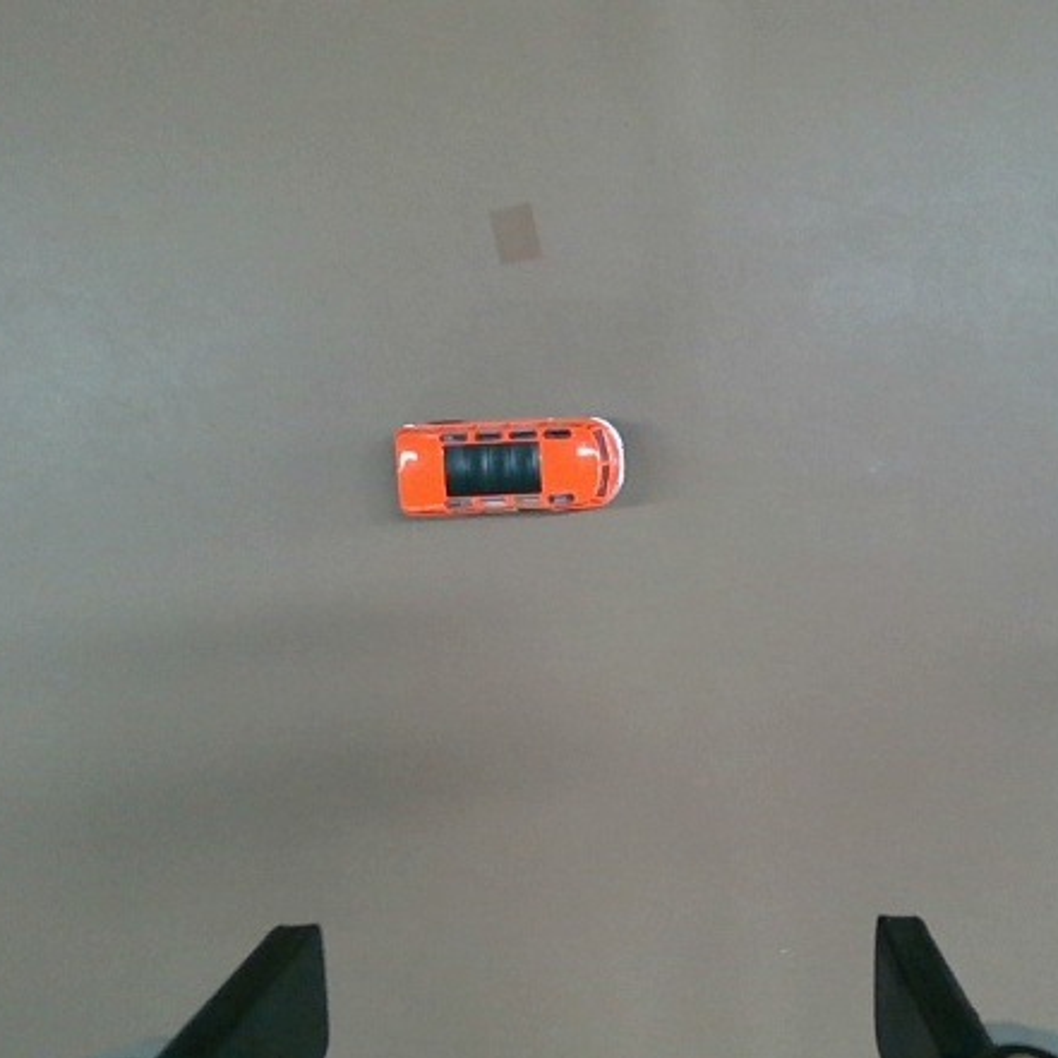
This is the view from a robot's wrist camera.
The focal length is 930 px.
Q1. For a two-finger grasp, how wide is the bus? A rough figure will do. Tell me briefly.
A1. Something like 5cm.

